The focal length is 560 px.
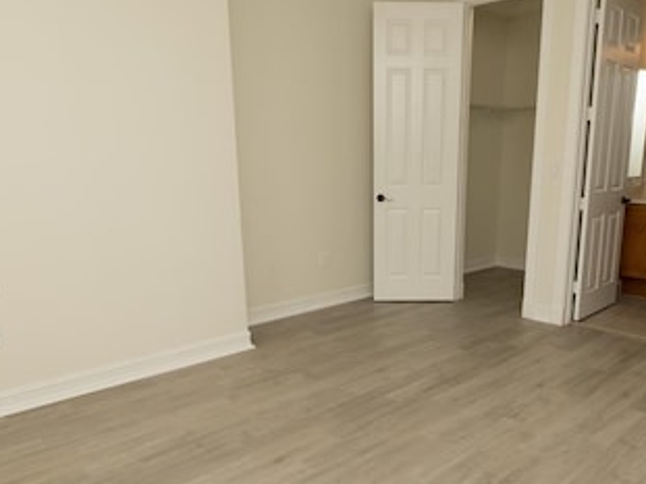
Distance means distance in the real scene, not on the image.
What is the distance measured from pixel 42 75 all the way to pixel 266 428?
202cm

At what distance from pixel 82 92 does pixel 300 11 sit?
1.96 meters

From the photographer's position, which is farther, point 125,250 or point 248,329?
point 248,329

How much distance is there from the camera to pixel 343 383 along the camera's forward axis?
3.19 meters

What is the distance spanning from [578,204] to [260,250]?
7.92ft

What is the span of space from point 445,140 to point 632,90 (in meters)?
1.52

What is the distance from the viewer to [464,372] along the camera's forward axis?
3.24 meters

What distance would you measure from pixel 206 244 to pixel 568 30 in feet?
9.41

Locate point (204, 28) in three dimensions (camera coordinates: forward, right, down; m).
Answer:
(3.49, -0.65, -1.21)

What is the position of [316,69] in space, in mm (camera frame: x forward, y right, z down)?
(4599, -12, -1330)

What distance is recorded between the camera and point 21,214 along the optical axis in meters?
2.99

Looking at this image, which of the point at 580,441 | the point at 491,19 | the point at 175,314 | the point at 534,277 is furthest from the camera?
the point at 491,19

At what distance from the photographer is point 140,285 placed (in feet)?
11.1

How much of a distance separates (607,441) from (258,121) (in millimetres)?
3168

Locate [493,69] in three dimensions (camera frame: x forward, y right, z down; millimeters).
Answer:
(5985, 1844, -1811)

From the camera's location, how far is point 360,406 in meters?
2.88

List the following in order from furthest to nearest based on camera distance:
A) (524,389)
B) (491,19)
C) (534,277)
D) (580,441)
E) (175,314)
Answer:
(491,19) → (534,277) → (175,314) → (524,389) → (580,441)

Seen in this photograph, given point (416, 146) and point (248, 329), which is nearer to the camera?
point (248, 329)

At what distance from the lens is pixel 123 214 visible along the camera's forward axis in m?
3.29

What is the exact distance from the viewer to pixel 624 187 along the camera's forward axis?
4520 millimetres

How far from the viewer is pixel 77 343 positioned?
10.5 ft

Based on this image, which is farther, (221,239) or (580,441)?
(221,239)

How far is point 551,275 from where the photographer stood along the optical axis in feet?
13.6
